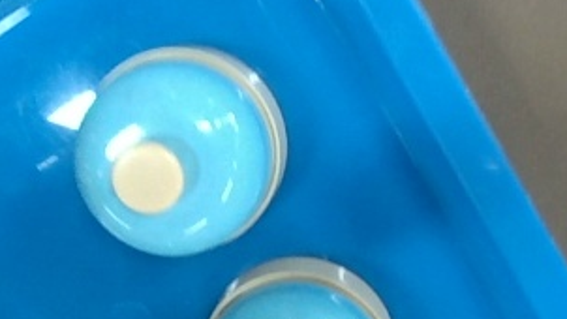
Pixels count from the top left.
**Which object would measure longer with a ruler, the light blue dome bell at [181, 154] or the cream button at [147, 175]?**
the light blue dome bell

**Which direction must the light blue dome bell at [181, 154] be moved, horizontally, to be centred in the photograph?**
right

